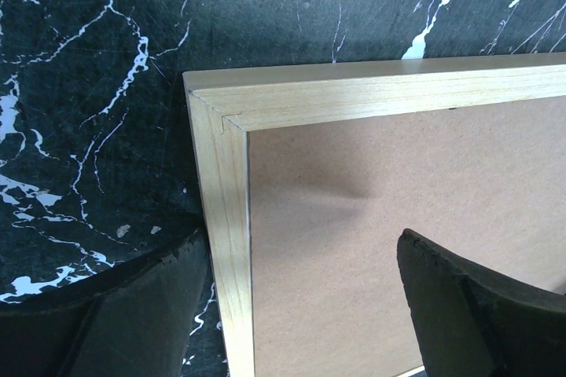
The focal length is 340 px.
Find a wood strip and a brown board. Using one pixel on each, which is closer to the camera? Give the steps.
Wood strip: at (275, 97), depth ≈ 11.1 cm
Brown board: at (511, 178), depth ≈ 19.9 cm
Depths: 11.1 < 19.9
Answer: wood strip
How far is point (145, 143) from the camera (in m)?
0.115
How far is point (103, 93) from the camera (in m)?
0.101
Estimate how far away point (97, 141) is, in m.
0.109
